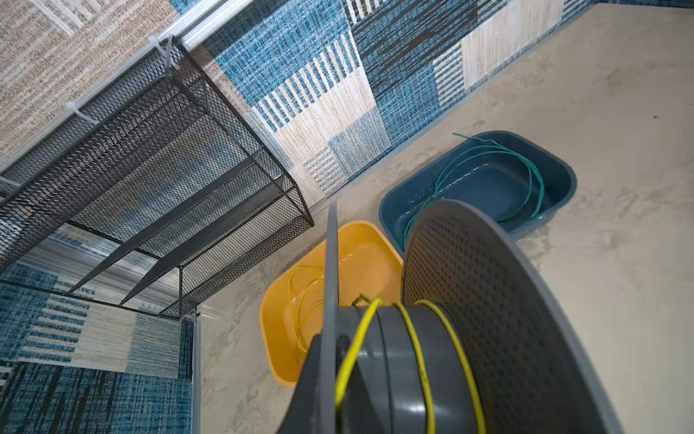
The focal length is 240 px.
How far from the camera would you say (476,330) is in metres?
0.10

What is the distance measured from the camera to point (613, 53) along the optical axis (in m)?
0.45

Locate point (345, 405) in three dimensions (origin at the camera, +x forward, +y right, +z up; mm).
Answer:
(62, 3, -47)

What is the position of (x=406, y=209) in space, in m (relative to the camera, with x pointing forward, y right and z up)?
(0.450, 0.136, 0.001)

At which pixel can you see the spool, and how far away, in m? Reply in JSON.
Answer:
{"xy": [406, 357], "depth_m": 0.103}

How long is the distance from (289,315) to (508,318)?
0.42 metres

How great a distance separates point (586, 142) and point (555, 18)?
36.5cm

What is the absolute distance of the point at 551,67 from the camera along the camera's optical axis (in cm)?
49.6

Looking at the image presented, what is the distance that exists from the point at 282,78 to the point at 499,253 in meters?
0.43

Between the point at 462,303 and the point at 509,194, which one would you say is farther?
the point at 509,194

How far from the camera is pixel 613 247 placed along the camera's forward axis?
0.31m

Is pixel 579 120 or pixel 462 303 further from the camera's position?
pixel 579 120

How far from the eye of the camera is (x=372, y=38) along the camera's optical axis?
0.44 meters

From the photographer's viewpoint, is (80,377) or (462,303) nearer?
(462,303)

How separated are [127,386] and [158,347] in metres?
0.09

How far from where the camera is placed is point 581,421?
0.06 metres

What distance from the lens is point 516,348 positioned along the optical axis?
82 mm

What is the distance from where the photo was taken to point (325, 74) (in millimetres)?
448
